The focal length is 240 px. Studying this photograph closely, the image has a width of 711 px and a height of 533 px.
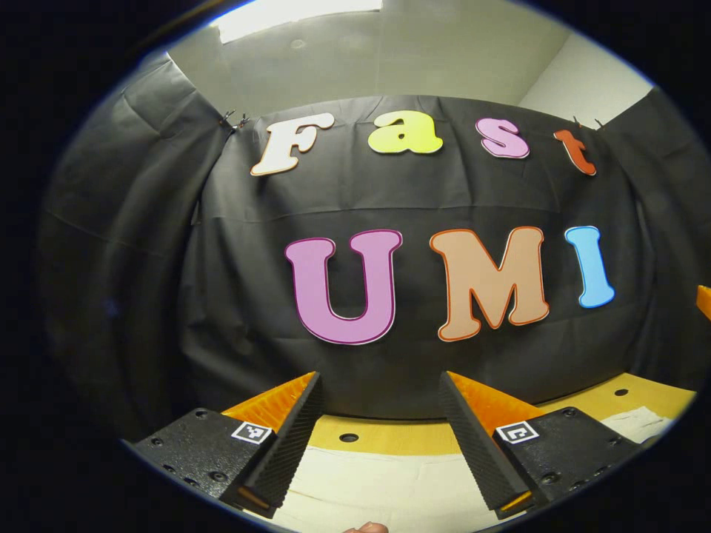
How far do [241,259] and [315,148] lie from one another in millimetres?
456

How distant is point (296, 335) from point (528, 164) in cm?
91.9

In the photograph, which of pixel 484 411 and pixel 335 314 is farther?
pixel 335 314

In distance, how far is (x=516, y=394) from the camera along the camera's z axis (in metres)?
0.479

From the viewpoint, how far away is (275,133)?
72.6 cm

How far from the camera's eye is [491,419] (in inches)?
2.88

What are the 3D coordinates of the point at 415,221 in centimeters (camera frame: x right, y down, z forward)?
(14.7, -12.8, 57.1)

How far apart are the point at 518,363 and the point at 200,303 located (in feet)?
3.152

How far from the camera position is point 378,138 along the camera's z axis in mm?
640

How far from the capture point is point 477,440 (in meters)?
0.060

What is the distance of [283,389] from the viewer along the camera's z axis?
4.61 inches

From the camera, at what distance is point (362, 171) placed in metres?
0.633

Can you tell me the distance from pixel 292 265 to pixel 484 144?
70.9 centimetres

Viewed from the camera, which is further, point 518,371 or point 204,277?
point 204,277

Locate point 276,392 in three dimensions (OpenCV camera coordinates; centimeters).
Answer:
(-4.7, 8.0, 11.2)

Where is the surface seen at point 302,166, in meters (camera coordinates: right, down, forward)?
(-0.174, -0.353, 0.676)

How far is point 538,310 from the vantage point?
1.633 feet

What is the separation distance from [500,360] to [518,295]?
0.210m

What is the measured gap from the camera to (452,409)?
0.102 meters

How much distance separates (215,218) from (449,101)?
93.1cm
